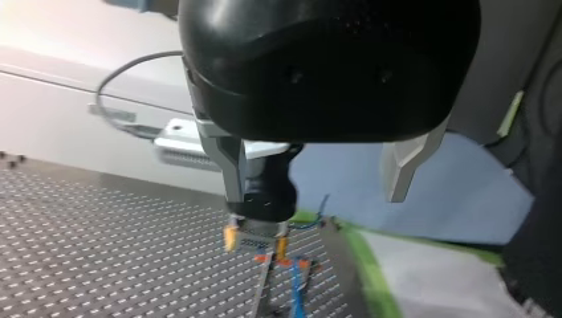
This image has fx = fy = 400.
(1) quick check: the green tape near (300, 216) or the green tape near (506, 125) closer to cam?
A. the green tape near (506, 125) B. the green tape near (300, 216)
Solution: B.
